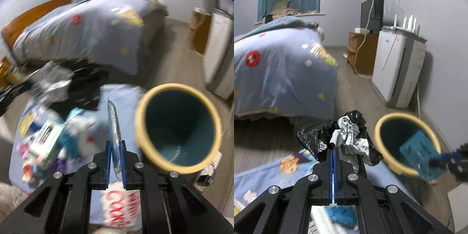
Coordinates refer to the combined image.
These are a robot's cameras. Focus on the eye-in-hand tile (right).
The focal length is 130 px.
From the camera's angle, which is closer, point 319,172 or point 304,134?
point 319,172

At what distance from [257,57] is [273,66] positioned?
3.35 inches

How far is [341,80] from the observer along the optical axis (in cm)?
125.8

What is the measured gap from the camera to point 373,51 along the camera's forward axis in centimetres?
128.0

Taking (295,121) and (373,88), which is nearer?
(295,121)

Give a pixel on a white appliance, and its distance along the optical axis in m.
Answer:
(395, 67), 0.791 m

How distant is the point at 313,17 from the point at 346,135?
10.005ft

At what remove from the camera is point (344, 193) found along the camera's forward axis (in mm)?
69

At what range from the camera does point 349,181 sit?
76 millimetres

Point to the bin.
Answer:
[381,138]

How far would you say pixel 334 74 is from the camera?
1.522 feet

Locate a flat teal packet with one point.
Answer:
[416, 150]

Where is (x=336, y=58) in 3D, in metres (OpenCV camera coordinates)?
(-0.212, -0.977, 1.942)

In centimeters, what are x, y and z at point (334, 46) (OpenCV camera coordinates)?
(-35.0, -168.9, 266.6)

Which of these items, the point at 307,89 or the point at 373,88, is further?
the point at 373,88

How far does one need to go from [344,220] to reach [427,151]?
0.202 meters

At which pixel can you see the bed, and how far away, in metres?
(251, 67), 0.370 metres

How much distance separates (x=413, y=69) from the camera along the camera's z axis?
79.3 centimetres

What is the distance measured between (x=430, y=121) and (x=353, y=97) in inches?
25.47

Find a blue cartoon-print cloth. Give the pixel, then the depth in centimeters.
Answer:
[251,183], 22.1 centimeters

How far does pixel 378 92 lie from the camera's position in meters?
1.091

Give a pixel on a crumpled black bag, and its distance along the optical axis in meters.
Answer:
[344, 138], 0.142 meters

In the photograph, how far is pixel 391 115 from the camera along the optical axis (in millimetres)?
466
